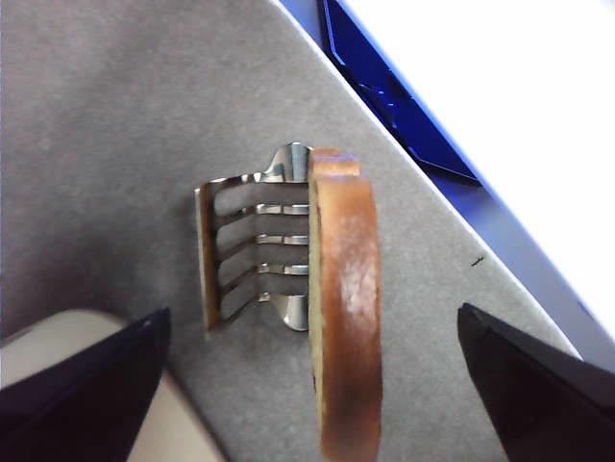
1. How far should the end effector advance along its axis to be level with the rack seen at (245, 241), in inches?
5.8 inches
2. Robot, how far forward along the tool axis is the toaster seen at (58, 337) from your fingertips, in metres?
0.100 metres
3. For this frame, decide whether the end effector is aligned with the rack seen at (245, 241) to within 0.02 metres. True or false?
False
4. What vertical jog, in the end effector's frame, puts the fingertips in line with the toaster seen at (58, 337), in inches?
Down by 2.7 inches
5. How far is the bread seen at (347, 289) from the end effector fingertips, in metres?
0.017 metres
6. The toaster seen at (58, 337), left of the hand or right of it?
Left
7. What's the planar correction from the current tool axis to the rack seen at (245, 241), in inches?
Left by 1.7 inches, then down by 1.2 inches
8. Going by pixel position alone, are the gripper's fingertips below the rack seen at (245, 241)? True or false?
True
